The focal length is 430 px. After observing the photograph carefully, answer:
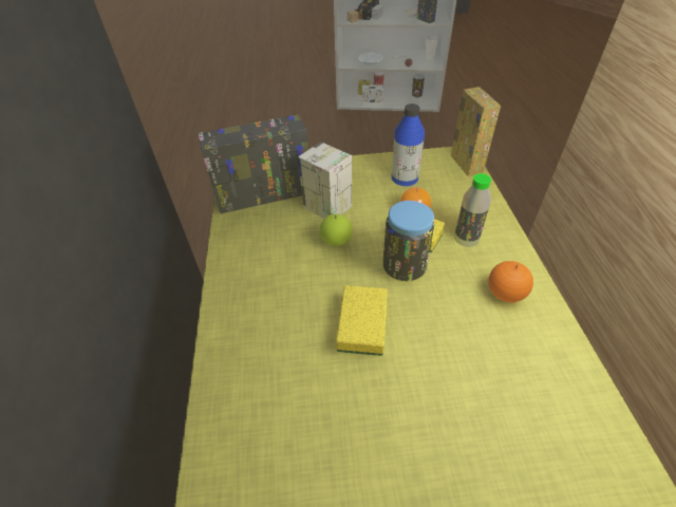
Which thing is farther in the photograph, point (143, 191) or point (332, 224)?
point (143, 191)

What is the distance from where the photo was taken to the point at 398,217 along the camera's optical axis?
71.0cm

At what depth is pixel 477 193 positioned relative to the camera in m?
0.755

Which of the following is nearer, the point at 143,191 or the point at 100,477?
the point at 100,477

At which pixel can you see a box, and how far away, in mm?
(474,130), 916 mm

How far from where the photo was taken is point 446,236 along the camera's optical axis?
2.819 feet

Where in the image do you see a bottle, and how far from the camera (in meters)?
(473, 211), 0.774 meters

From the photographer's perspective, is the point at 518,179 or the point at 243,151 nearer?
the point at 243,151

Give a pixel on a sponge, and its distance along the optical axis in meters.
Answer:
(362, 320), 0.690 meters

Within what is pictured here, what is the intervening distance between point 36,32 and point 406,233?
593 millimetres

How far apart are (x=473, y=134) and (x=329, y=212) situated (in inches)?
13.92

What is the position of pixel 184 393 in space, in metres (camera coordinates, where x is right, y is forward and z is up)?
(-0.371, 1.049, -0.338)

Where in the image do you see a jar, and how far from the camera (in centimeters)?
[408, 240], 70.1 centimeters

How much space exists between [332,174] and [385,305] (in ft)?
0.882

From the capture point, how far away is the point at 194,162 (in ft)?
7.427

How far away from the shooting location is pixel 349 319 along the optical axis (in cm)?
69.2

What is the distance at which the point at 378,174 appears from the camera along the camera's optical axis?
100.3 centimetres

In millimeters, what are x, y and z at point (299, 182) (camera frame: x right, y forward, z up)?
(-82, 929, 152)

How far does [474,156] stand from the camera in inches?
37.44

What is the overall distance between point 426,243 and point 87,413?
0.566 meters

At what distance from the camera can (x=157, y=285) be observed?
946 millimetres
